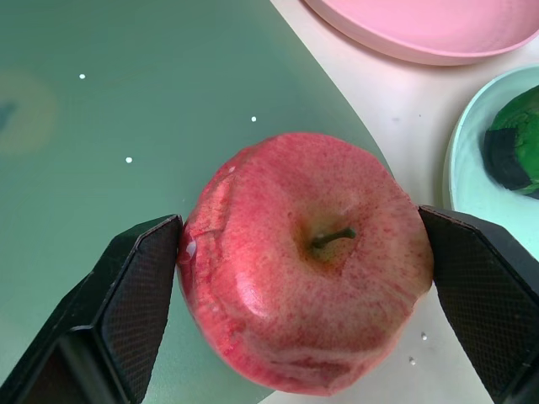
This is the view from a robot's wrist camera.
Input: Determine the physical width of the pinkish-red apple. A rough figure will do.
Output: About 7 centimeters
